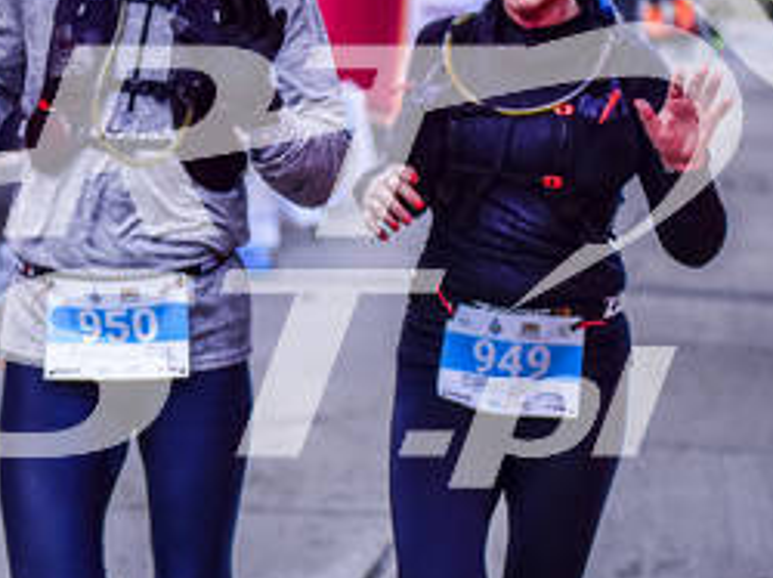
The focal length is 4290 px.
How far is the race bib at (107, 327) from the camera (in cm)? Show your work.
Endpoints: (45, 327), (190, 327)
Physical size ~ 21.7 cm
Apparent size = 190 - 45 = 145 px
Depth = focal length * physical size / apparent size = 4290 * 21.7 / 145 = 642.0 cm
